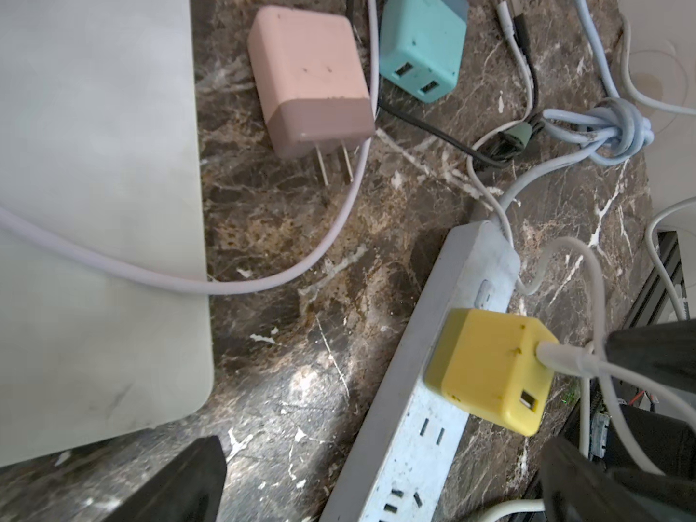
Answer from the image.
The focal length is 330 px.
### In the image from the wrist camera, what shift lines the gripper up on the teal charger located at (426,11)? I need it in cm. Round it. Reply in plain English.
Pointing the fingers straight at the teal charger located at (426,11) calls for a shift of 2 centimetres right and 12 centimetres up.

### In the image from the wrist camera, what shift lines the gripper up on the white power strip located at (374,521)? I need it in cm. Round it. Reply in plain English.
Pointing the fingers straight at the white power strip located at (374,521) calls for a shift of 0 centimetres left and 7 centimetres down.

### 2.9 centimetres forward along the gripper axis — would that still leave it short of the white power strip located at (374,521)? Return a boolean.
False

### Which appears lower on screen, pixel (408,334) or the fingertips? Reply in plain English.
In the picture, the fingertips appear lower than pixel (408,334).

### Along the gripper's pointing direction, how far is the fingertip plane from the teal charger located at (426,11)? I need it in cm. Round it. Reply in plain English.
To be level with the teal charger located at (426,11), the gripper must still advance 13 centimetres.

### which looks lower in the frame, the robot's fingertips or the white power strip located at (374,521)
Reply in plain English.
In the frame, the white power strip located at (374,521) appears lower than the robot's fingertips.

